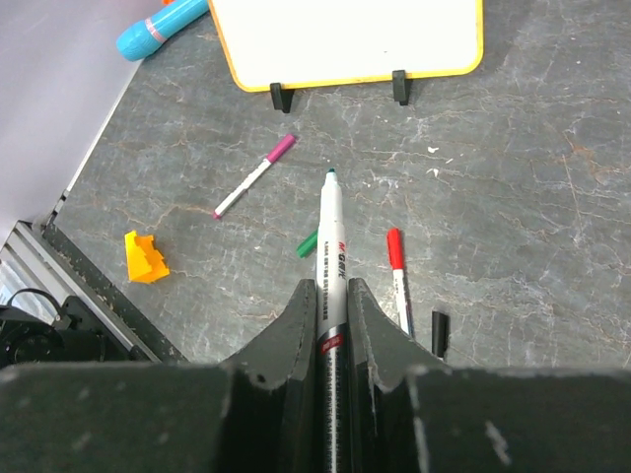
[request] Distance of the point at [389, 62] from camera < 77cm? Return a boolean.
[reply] True
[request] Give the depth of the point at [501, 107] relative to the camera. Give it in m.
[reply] Approximately 0.410m.
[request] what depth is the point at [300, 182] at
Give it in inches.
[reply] It's roughly 19.7in from the lens.
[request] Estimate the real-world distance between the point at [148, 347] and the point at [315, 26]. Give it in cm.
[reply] Around 44.5cm.
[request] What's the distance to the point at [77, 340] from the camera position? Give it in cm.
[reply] Close to 54.3cm.
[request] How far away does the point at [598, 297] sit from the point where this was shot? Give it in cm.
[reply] The camera is 34.0cm from the point at [598, 297].
